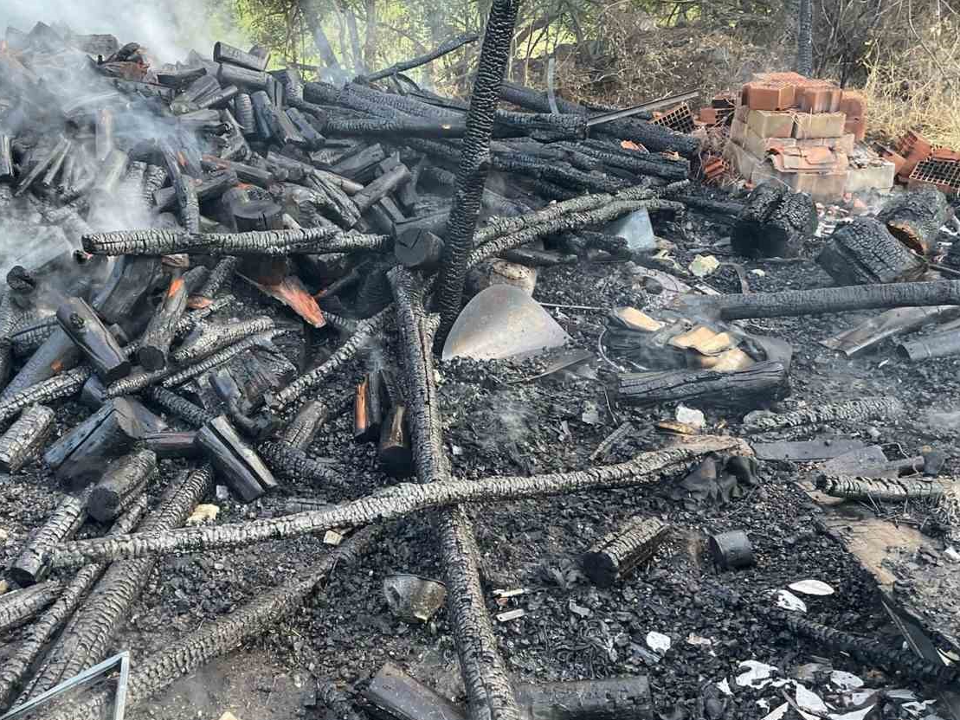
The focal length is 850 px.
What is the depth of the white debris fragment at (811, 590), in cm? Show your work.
Opposite edges: (788, 589), (833, 587)
Real size ≈ 21.6 cm
Apparent size = sqrt((833 - 788)^2 + (589 - 587)^2) = 45 px
Depth = focal length * real size / apparent size = 850 * 21.6 / 45 = 408.0 cm
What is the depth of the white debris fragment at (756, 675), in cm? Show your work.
Opposite edges: (738, 672), (777, 672)
Real size ≈ 16.9 cm
Apparent size = 777 - 738 = 39 px
Depth = focal length * real size / apparent size = 850 * 16.9 / 39 = 368.3 cm
